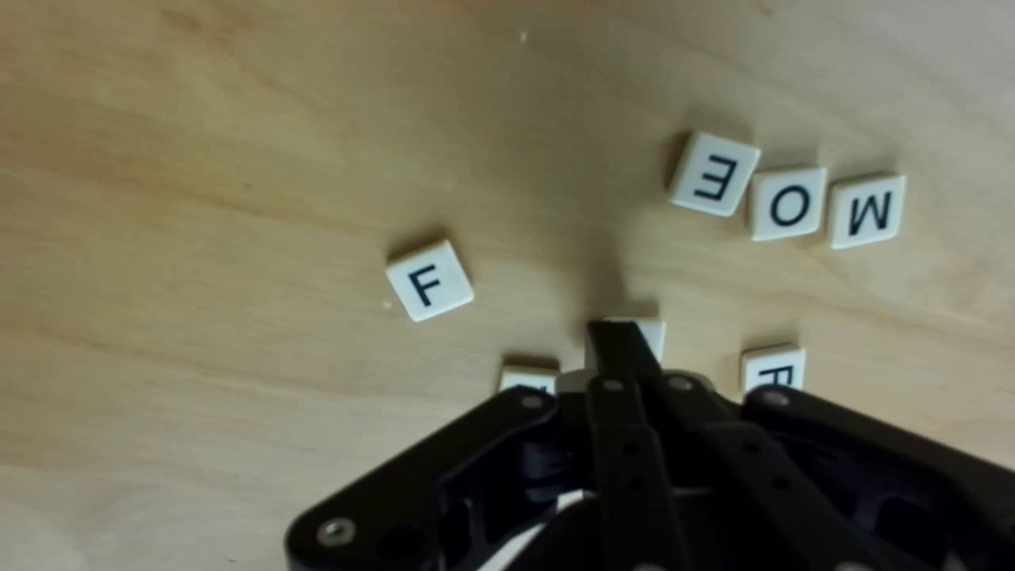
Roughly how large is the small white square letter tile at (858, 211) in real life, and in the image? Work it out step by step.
True span ≈ 2.1 cm
Edges: (829, 211), (902, 211)
Apparent span = 902 − 829 = 73 px
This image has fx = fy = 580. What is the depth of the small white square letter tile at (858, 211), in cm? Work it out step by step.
Distance from the camera = focal length × true span / apparent span = 580 × 2.1 / 73 = 16.7 cm
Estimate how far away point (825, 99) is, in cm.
14.8
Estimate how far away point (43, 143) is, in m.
0.136
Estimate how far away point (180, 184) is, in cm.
14.3
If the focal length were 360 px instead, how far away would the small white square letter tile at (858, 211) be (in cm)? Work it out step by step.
Distance from the camera = focal length × true span / apparent span = 360 × 2.1 / 73 = 10.4 cm
